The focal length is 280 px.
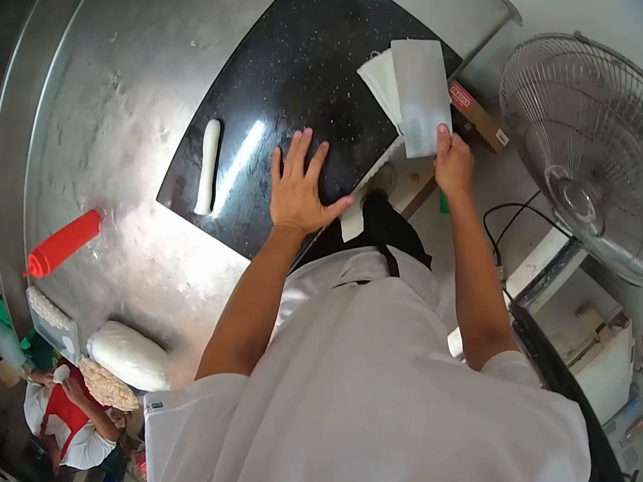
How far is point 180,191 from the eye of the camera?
479mm

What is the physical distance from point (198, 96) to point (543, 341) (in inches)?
34.55

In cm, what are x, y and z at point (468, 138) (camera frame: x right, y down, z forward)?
(52.7, -38.3, 87.4)

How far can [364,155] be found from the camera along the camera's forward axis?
459mm

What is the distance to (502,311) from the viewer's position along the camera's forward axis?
344mm

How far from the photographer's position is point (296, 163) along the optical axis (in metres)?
0.44

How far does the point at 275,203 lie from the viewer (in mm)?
471

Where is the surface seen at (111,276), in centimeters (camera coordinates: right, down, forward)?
(-56.3, 8.2, 59.7)

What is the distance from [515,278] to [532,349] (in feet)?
0.61

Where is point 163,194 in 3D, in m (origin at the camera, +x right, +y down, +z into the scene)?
(-0.313, -0.096, 0.490)

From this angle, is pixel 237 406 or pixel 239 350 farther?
pixel 239 350

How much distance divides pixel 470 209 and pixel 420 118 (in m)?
0.17

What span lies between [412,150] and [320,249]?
82.1 cm

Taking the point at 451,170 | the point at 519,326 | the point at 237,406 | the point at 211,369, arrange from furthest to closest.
the point at 519,326 > the point at 451,170 > the point at 211,369 > the point at 237,406

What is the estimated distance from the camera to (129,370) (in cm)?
58.8

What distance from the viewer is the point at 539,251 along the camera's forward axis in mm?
588

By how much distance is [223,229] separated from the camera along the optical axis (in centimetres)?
51.6

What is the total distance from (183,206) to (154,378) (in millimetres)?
507

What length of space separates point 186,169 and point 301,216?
0.23 m

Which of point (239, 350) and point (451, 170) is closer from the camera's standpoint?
point (239, 350)

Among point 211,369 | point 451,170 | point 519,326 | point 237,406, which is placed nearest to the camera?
point 237,406

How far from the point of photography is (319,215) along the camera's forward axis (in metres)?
0.46

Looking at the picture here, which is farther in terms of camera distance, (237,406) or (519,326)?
(519,326)
